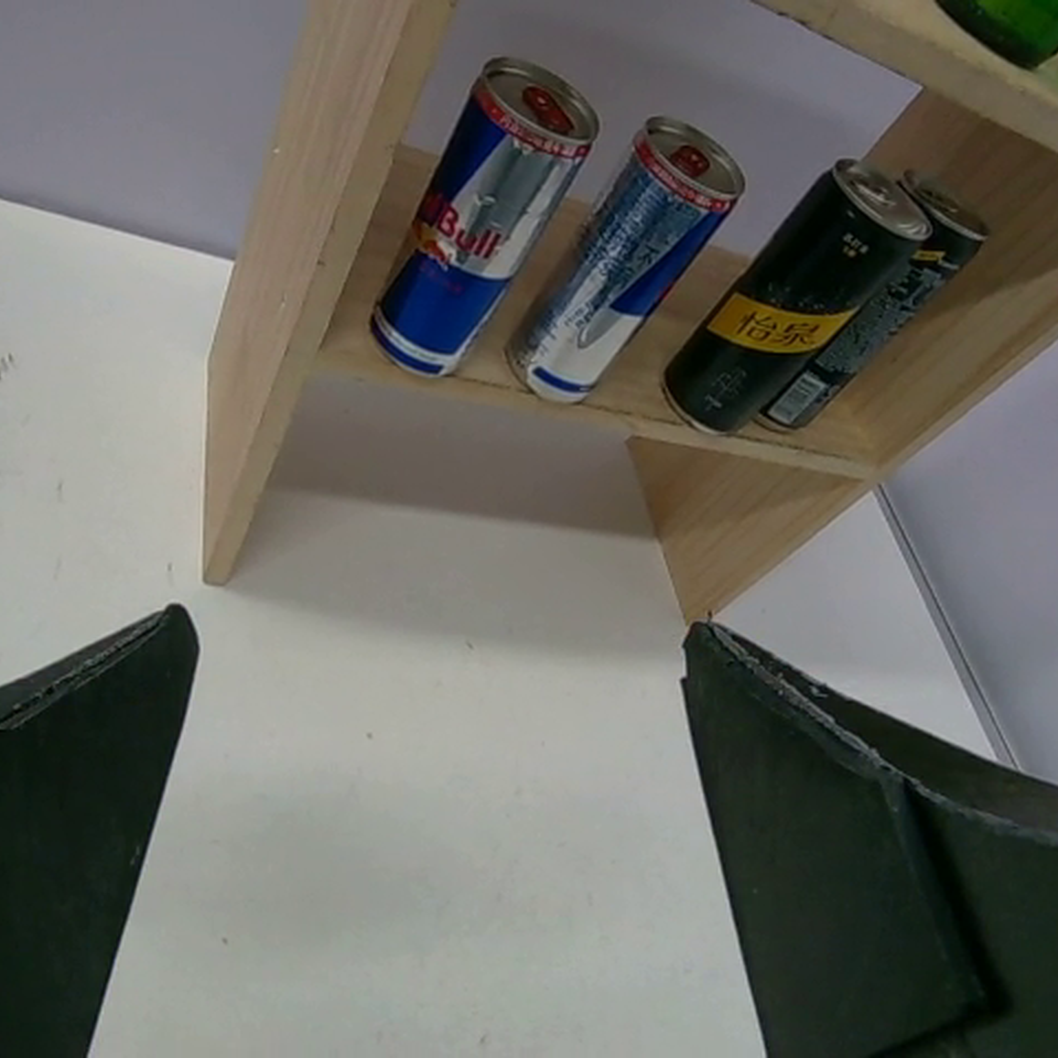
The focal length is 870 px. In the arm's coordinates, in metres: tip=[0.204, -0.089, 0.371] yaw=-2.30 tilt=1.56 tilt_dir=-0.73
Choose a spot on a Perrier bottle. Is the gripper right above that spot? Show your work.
Perrier bottle: at (1026, 31)
Spot straight below the gripper: (130, 1000)
Error right in the picture ≈ 0.213 m
Error up in the picture ≈ 0.304 m
Picture right, in the arm's axes = (cos(yaw), sin(yaw)) = (cos(-2.30), sin(-2.30)) = (-0.666, -0.746)
Picture up, in the arm's axes = (-sin(yaw), cos(yaw)) = (0.746, -0.666)
Move = error right × picture right + error up × picture up = 0.213 × (-0.666, -0.746) + 0.304 × (0.746, -0.666) = (0.085, -0.361) m
Goal = tip + move = (0.204, -0.089) + (0.085, -0.361) = (0.289, -0.450) m
Length of the move = √(0.085² + (-0.361)²) = 0.371 m
Lined up (within 0.02 m)? 0.371 ≥ 0.02, so no
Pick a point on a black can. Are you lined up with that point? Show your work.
Black can: at (854, 232)
Spot straight below the gripper: (130, 1000)
Error right in the picture ≈ 0.195 m
Error up in the picture ≈ 0.272 m
Picture right, in the arm's axes = (cos(yaw), sin(yaw)) = (cos(-2.30), sin(-2.30)) = (-0.666, -0.746)
Picture up, in the arm's axes = (-sin(yaw), cos(yaw)) = (0.746, -0.666)
Move = error right × picture right + error up × picture up = 0.195 × (-0.666, -0.746) + 0.272 × (0.746, -0.666) = (0.073, -0.327) m
Goal = tip + move = (0.204, -0.089) + (0.073, -0.327) = (0.277, -0.416) m
Length of the move = √(0.073² + (-0.327)²) = 0.335 m
Lined up (within 0.02 m)? 0.335 ≥ 0.02, so no
